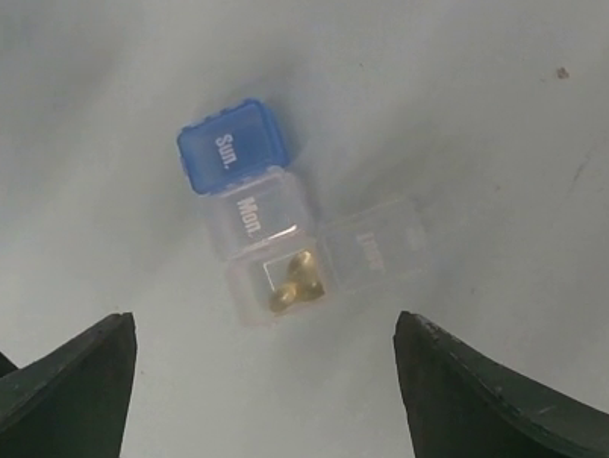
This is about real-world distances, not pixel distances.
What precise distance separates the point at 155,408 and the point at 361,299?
0.111 metres

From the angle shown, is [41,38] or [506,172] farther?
[41,38]

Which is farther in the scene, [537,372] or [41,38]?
[41,38]

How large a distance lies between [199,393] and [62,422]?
6.91 inches

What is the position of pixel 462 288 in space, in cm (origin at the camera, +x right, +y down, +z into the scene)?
(6.1, 2.3, 23.2)

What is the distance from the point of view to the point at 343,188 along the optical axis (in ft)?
0.799

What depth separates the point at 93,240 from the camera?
275 mm

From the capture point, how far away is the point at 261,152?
0.230 m

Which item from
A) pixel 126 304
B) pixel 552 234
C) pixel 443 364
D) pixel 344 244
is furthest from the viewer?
pixel 126 304

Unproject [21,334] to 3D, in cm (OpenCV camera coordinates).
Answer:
(-14.2, 5.3, 28.8)

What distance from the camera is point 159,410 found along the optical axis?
269 mm

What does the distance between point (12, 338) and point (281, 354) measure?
5.62 inches

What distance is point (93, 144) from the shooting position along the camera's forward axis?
0.895 ft

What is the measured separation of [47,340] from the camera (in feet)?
0.931

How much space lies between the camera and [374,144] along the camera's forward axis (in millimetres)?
240

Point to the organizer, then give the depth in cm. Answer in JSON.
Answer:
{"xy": [249, 194], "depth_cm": 23.1}

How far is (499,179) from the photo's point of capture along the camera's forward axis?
8.97 inches

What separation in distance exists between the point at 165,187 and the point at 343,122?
0.275ft
